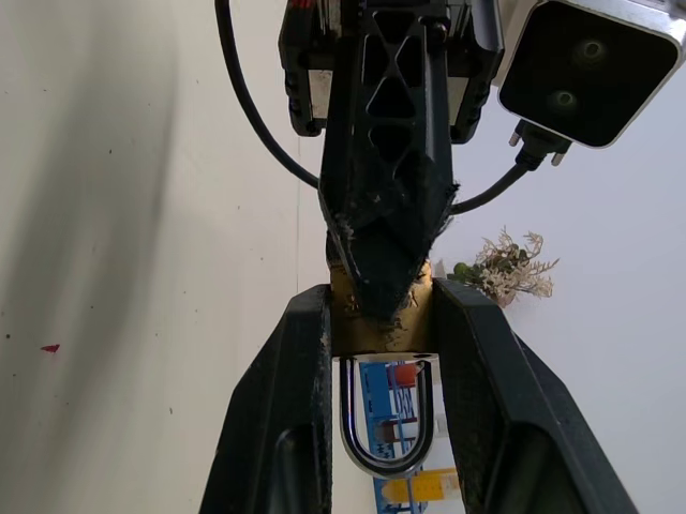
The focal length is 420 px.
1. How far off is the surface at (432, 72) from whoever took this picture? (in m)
~0.092 m
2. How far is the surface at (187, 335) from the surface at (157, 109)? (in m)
~0.132 m
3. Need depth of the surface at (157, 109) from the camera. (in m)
~0.246 m
